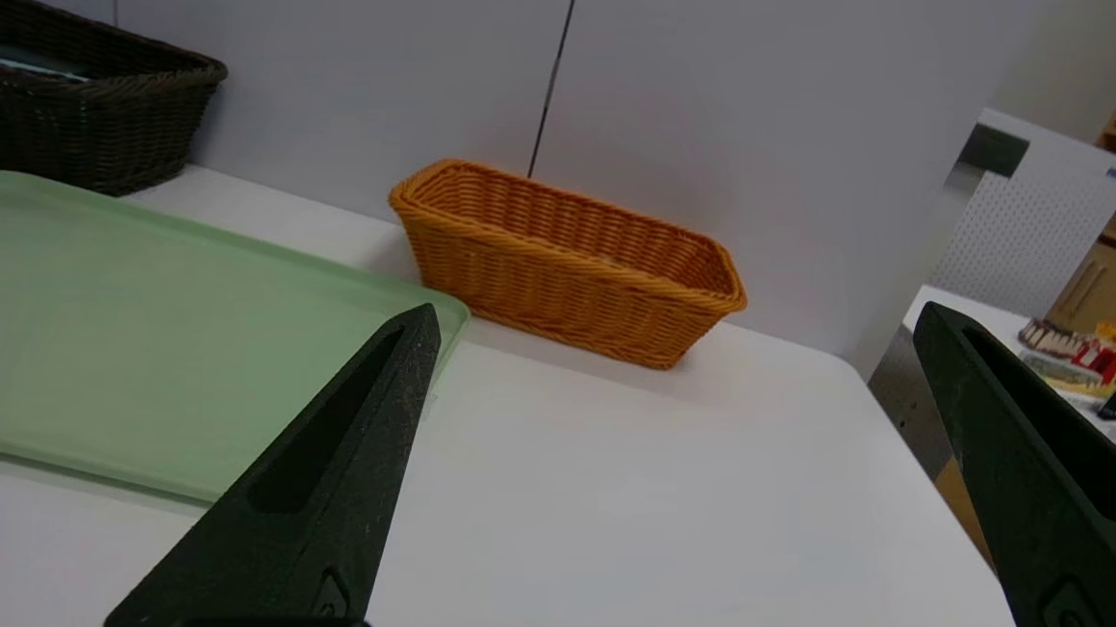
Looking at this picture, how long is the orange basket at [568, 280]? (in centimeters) It comes to about 26 centimeters.
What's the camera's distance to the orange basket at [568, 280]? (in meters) The camera is 0.48 meters from the orange basket at [568, 280].
